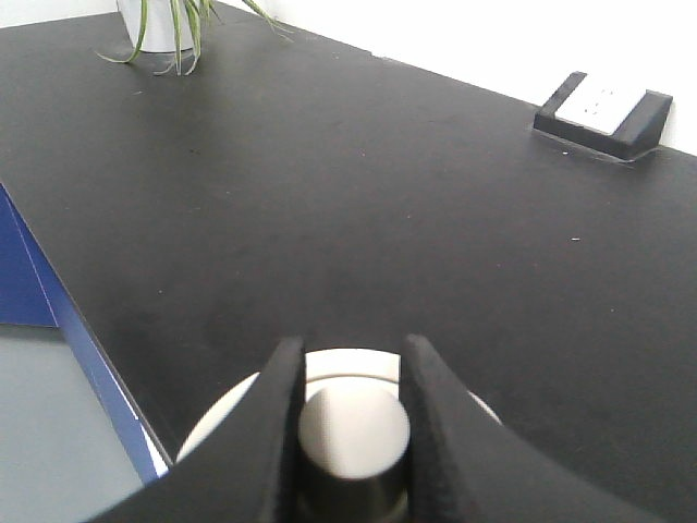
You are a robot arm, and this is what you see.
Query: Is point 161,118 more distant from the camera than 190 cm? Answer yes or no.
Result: no
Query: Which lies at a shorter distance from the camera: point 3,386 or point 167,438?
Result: point 167,438
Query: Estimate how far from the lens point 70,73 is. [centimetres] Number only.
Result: 103.4
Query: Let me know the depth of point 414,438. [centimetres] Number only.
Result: 10.1
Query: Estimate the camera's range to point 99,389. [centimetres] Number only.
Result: 119.0
